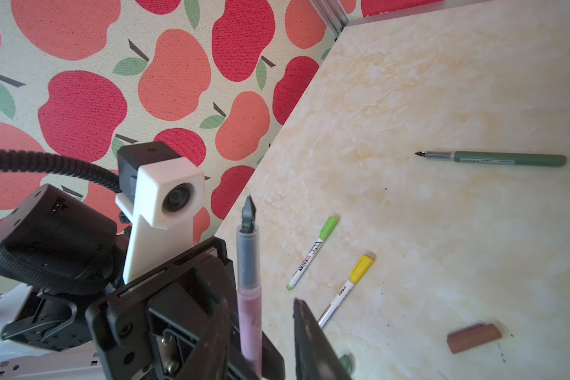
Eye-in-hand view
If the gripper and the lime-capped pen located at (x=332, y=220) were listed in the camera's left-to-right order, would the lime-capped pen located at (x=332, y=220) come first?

no

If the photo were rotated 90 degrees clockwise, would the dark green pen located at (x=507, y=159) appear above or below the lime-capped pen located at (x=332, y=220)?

below

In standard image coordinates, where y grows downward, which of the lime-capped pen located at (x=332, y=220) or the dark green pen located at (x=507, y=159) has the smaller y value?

the dark green pen

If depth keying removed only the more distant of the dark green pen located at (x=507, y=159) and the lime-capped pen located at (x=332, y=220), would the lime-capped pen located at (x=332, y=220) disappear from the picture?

yes

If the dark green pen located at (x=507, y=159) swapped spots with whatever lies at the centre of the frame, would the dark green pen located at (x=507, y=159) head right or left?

left

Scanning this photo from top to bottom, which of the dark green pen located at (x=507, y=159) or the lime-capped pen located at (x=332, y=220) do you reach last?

the lime-capped pen

